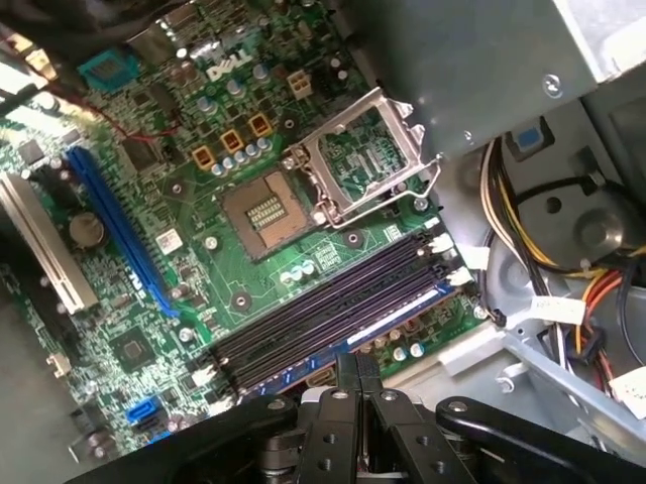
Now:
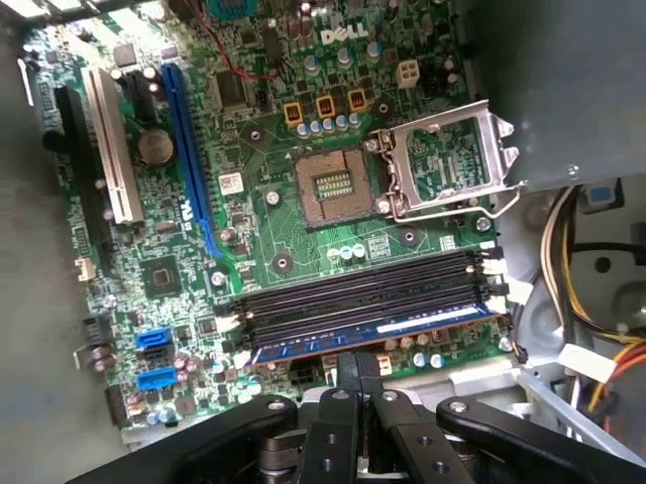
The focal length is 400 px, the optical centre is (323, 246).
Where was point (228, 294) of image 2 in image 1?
[200, 346]
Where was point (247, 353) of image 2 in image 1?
[230, 398]
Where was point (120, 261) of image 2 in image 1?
[90, 346]
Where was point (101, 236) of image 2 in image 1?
[61, 329]
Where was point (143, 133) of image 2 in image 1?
[72, 220]
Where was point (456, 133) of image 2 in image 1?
[367, 125]
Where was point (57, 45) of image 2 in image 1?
out of view
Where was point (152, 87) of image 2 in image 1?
[63, 175]
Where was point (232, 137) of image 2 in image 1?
[156, 197]
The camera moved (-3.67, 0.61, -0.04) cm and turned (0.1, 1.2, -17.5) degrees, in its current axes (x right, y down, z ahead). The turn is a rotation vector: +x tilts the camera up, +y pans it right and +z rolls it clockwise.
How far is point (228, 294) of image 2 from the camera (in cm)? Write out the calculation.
In image 1: (200, 346)
Lens distortion: small
With the camera's turn undone = (200, 346) rotated by (-0.1, -1.2, 17.5) degrees = (166, 304)
Shift in x = 166 - 228 = -62 px
Pixels from centre = 166 - 323 = -157 px
Depth = (focal length * move right - pixels from centre * move ahead) / shift = (400 * (-3.67) - (-157) * (-0.04)) / (-62) = (-1468 - 6.28) / (-62) = -1474.28 / (-62) = 23.8 cm
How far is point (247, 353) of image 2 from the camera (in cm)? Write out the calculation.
In image 1: (230, 398)
Lens distortion: small
With the camera's turn undone = (230, 398) rotated by (-0.1, -1.2, 17.5) degrees = (179, 363)
Shift in x = 179 - 247 = -68 px
Pixels from centre = 179 - 323 = -144 px
Depth = (focal length * move right - pixels from centre * move ahead) / shift = (400 * (-3.67) - (-144) * (-0.04)) / (-68) = (-1468 - 5.76) / (-68) = -1473.76 / (-68) = 21.7 cm
